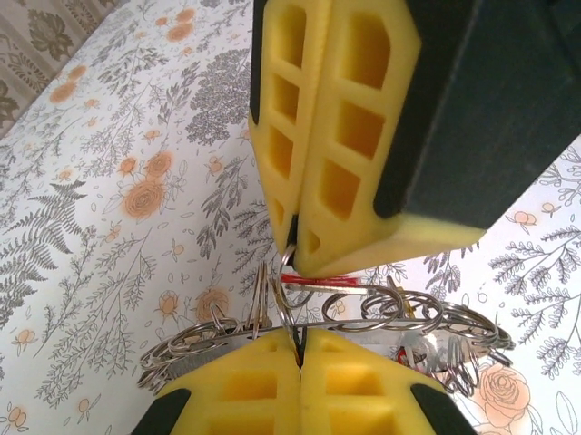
[request] Is the point at <317, 92> farther from the camera than the point at <568, 283>, or is it the other way around?
[reply] It's the point at <568, 283>.
[request] How far off is the point at <319, 368> from whoever took this picture? No need to be exact.
[reply] About 7 cm.
[request] What is the distance between the camera and the point at <353, 188>? No need to be exact.
[reply] That's 6 cm.
[request] If I'm looking through this camera, how far away is the point at <315, 117>? No need to be exact.
[reply] I'd say 6 cm.
